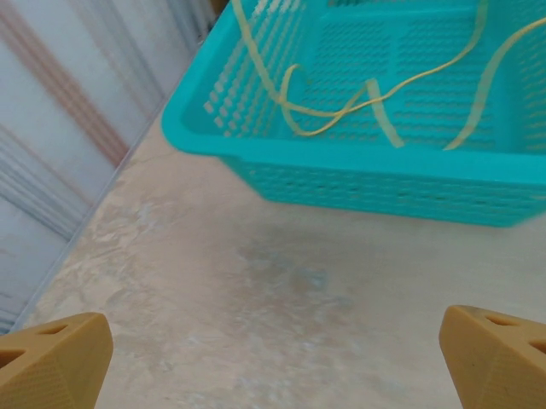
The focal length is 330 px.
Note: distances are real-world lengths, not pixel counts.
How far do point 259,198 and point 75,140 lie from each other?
0.227m

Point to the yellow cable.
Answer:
[329, 116]

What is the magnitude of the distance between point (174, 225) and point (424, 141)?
22.4 centimetres

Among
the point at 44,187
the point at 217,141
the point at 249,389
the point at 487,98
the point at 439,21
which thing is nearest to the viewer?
the point at 217,141

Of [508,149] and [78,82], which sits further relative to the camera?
[78,82]

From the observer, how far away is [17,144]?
30.6 centimetres

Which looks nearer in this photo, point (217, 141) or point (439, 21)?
point (217, 141)

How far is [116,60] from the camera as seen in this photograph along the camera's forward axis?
0.397 meters

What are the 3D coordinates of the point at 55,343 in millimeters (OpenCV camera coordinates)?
(-48, 32, 73)

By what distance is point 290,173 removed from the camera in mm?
209

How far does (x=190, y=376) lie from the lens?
21.7 centimetres

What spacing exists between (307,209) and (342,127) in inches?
3.53

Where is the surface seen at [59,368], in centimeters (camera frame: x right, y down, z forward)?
(-4.7, 3.7, 7.4)

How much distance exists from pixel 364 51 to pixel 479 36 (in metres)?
0.113

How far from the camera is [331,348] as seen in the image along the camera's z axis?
0.210 m

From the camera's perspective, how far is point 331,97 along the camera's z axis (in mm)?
331

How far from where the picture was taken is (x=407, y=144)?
279mm

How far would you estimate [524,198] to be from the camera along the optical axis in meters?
0.175
